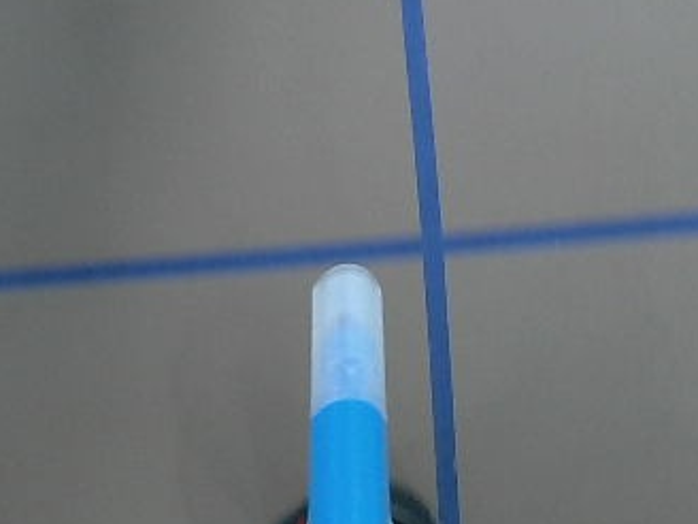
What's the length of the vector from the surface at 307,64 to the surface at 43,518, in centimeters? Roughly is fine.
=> 26 cm
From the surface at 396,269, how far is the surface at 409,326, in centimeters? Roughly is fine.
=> Looks like 3 cm.
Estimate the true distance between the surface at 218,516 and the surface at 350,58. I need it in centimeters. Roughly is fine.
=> Best guess: 23 cm.
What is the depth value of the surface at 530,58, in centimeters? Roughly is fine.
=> Somewhere near 49 cm.
